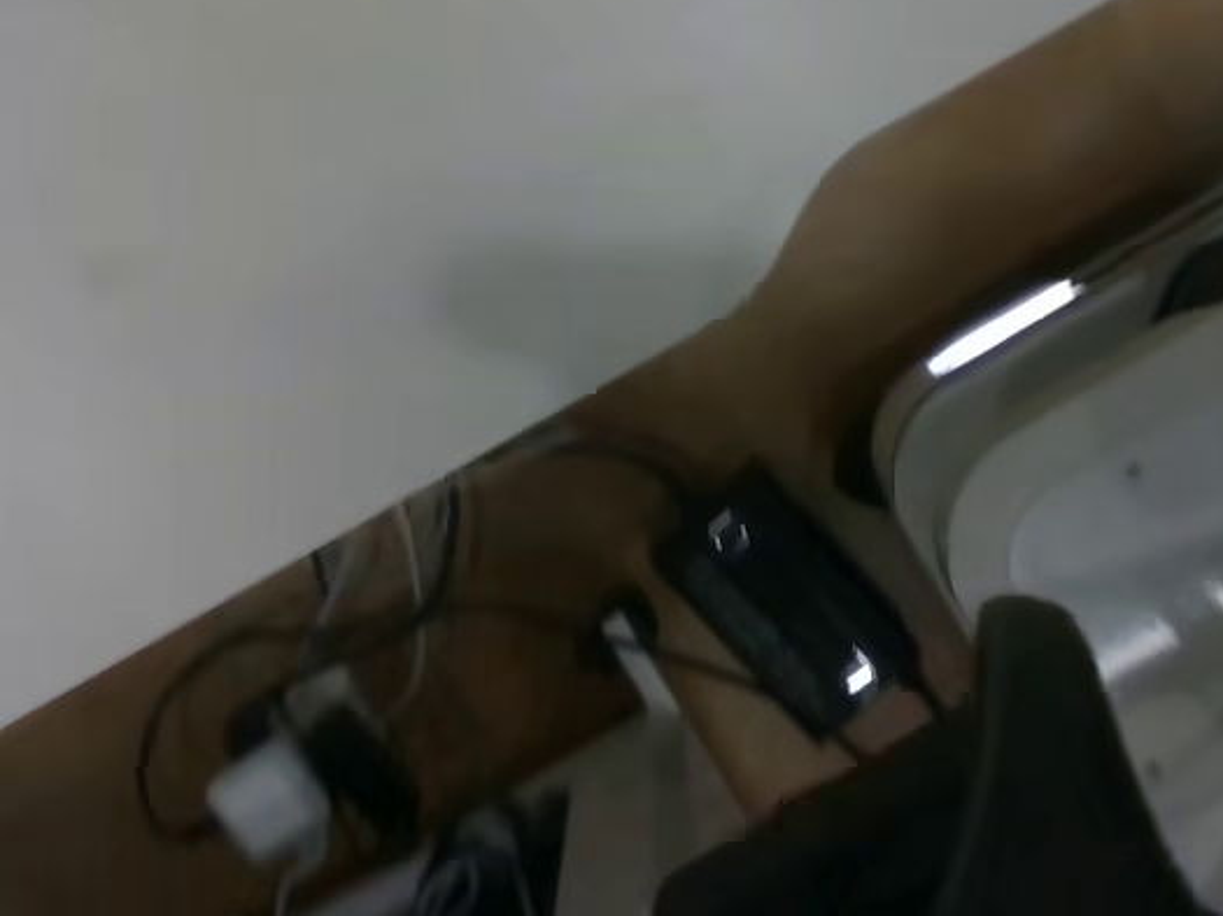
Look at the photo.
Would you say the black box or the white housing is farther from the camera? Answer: black box
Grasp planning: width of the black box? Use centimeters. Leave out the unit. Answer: 13.7
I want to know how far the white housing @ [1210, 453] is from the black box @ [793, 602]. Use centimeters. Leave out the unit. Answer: 64.9
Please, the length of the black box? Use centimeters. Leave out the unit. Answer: 24.5
